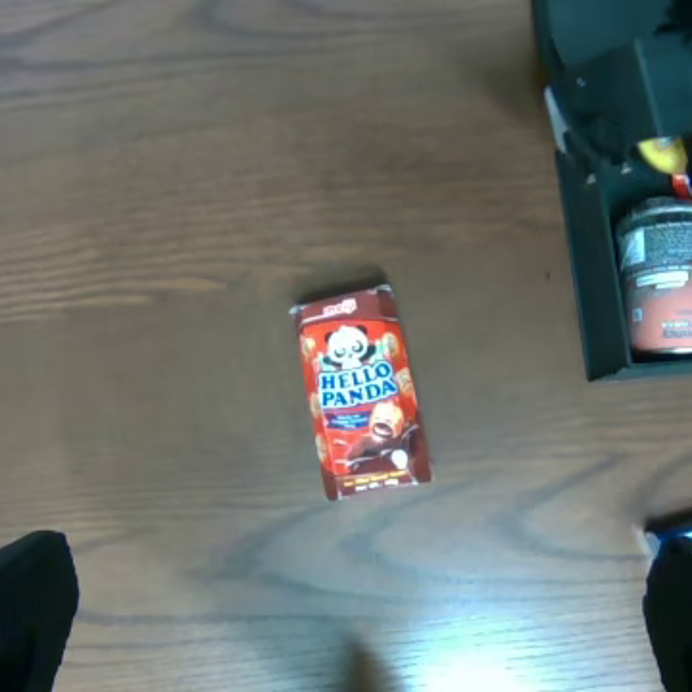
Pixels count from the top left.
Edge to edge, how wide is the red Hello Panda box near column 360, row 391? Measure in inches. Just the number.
3.0
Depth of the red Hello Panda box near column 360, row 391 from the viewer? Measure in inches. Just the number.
17.5
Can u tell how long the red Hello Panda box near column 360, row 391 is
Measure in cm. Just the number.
14.1
